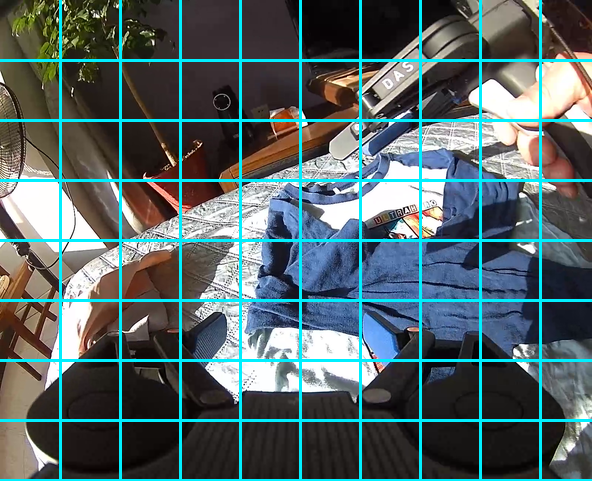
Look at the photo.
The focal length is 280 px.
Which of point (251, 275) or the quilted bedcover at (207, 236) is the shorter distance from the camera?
point (251, 275)
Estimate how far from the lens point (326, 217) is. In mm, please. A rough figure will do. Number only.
356
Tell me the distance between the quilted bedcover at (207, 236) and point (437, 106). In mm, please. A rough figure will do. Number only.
345
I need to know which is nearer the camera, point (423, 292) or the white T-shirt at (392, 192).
point (423, 292)
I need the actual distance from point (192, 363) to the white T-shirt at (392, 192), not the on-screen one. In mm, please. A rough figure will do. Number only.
332
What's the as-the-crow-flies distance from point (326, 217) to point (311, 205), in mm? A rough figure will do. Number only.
31
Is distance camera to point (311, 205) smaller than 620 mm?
Yes.
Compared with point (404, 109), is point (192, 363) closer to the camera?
Yes.
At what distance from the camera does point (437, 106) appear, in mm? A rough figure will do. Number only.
149
